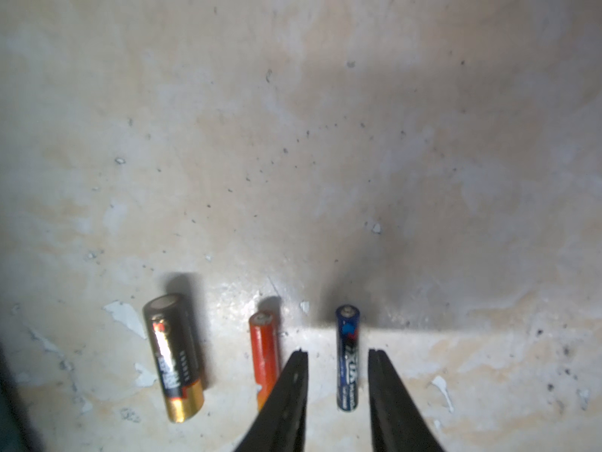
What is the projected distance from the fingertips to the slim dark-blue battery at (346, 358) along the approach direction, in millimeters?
approximately 6 mm
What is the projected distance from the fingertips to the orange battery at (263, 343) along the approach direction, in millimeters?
approximately 8 mm
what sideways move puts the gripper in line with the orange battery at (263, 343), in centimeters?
2.9 cm left
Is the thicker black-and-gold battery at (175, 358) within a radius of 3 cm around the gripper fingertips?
no
